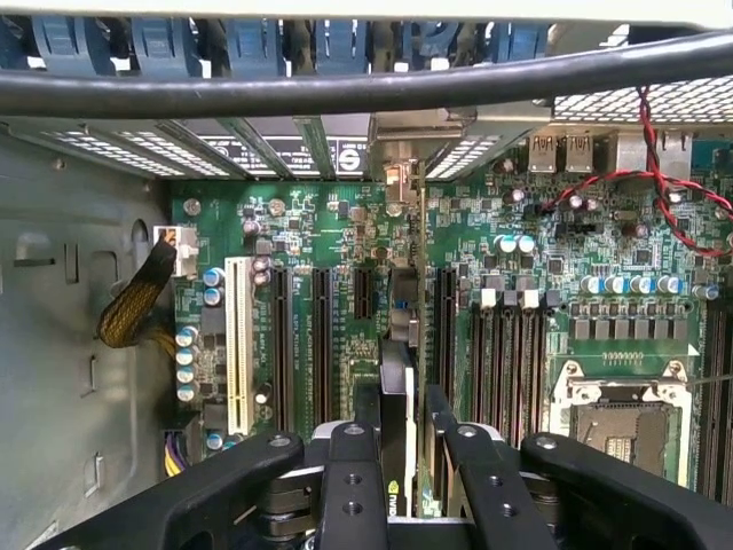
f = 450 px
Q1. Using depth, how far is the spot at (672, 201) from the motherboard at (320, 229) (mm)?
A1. 174 mm

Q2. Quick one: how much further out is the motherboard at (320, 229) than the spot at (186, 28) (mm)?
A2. 126 mm

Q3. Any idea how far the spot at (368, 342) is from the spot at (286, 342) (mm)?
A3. 41 mm

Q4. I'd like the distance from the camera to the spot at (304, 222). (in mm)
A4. 226 mm

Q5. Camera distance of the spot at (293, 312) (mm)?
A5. 228 mm

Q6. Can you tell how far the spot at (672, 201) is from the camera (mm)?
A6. 218 mm

